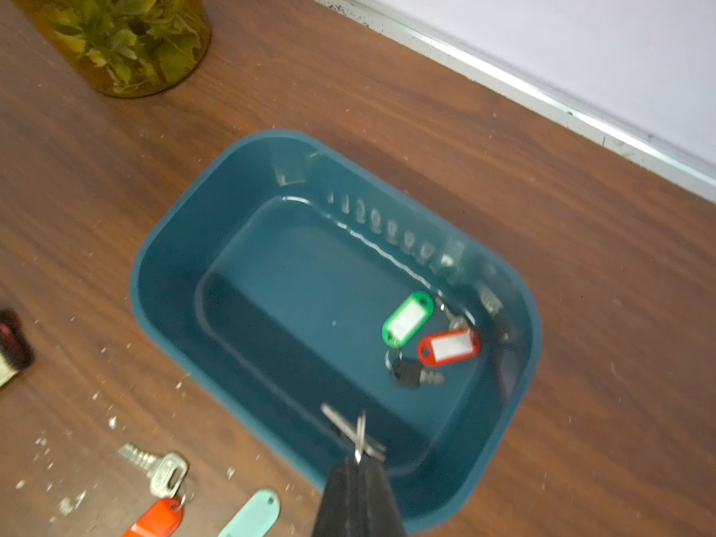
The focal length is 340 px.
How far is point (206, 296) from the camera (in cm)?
29.1
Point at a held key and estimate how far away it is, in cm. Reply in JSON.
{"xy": [358, 439], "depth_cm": 24.2}
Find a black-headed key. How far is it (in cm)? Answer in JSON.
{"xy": [408, 375], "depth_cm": 26.3}
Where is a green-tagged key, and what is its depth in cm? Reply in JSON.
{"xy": [408, 319], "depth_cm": 27.3}
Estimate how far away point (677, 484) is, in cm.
24.4
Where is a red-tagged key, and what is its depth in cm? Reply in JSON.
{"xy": [449, 347], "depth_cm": 26.6}
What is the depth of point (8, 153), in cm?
35.2
